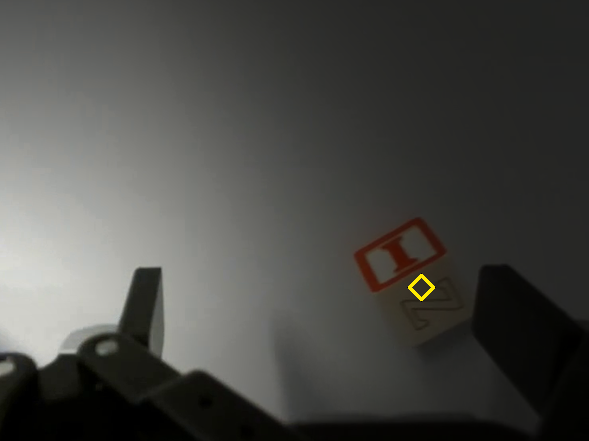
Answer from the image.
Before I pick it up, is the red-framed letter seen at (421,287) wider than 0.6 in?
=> yes
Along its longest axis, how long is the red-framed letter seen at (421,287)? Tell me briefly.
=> About 1.7 in, I think.
